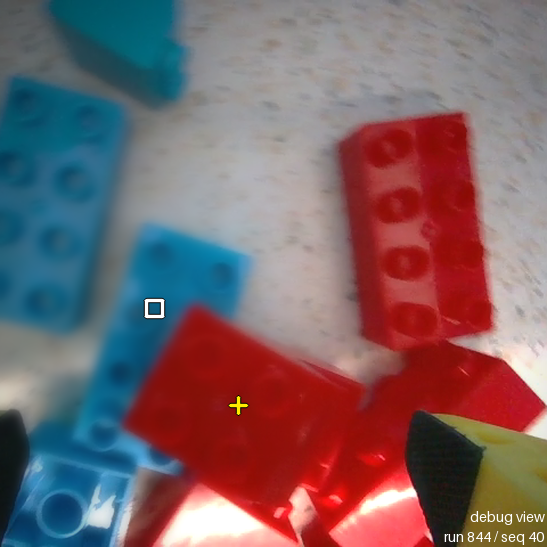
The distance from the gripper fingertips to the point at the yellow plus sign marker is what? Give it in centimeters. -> approximately 0.9 cm
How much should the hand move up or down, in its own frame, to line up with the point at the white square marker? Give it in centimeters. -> 1.2 cm up
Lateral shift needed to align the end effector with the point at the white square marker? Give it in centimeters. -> 1.7 cm to the left
